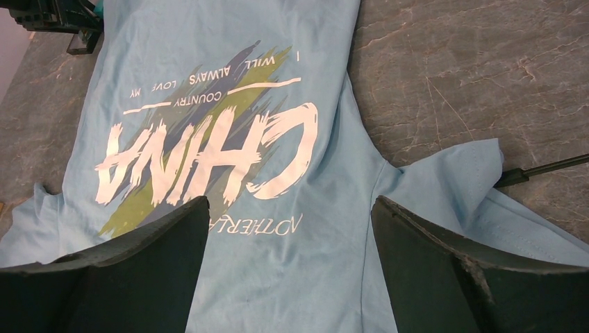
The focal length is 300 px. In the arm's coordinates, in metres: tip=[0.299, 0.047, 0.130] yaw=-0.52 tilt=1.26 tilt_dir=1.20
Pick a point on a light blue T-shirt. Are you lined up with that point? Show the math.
Light blue T-shirt: pixel (219, 119)
Where the gripper would land if lowered vertically: (347, 230)
Gap right in the picture ≈ -0.142 m
Gap up in the picture ≈ 0.134 m
Picture right, in the arm's axes = (cos(yaw), sin(yaw)) = (cos(-0.52), sin(-0.52)) = (0.868, -0.497)
Picture up, in the arm's axes = (-sin(yaw), cos(yaw)) = (0.497, 0.868)
Move = gap right · picture right + gap up · picture up = -0.142 · (0.868, -0.497) + 0.134 · (0.497, 0.868) = (-0.057, 0.187) m
Target = tip + move = (0.299, 0.047) + (-0.057, 0.187) = (0.242, 0.234) m
Length of the move = √((-0.057)² + 0.187²) = 0.195 m
Lined up (within 0.02 m)? 0.195 ≥ 0.02, so no
